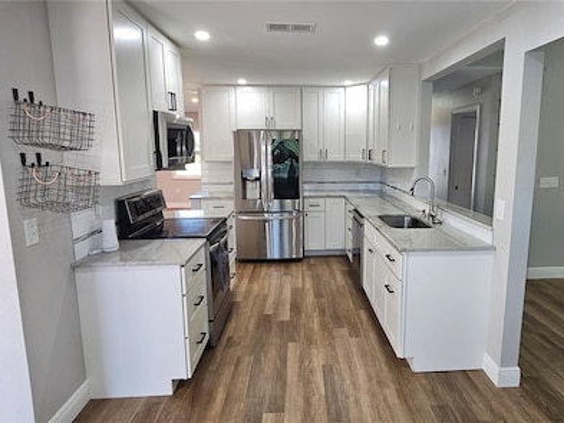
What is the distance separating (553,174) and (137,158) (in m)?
4.18

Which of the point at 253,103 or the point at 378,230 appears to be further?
the point at 253,103

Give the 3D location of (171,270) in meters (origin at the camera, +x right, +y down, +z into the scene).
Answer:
(-0.63, 0.34, 2.35)

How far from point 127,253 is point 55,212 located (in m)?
0.48

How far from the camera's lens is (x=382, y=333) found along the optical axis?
125 inches

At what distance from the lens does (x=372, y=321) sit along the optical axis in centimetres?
340

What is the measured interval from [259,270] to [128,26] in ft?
10.5

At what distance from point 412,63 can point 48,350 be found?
3847mm

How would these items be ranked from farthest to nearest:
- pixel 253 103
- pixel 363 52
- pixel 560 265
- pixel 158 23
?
1. pixel 253 103
2. pixel 560 265
3. pixel 363 52
4. pixel 158 23

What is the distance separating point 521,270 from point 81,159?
2.70 meters

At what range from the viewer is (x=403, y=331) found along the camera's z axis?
2570 mm

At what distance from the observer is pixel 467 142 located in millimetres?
5794

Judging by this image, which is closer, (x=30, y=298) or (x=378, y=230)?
(x=30, y=298)

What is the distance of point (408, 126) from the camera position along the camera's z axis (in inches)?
161

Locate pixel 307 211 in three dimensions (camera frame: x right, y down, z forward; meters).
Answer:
(0.37, 0.00, 5.32)

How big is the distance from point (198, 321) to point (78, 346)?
27.0 inches

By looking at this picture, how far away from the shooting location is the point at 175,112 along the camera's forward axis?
130 inches

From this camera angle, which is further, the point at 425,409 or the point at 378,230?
the point at 378,230

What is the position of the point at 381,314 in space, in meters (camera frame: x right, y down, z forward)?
(0.81, 0.84, 3.12)

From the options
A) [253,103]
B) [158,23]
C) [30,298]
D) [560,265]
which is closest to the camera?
[30,298]

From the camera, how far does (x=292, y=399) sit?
7.88 feet

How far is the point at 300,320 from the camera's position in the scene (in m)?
3.50

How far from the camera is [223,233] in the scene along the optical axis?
3424mm
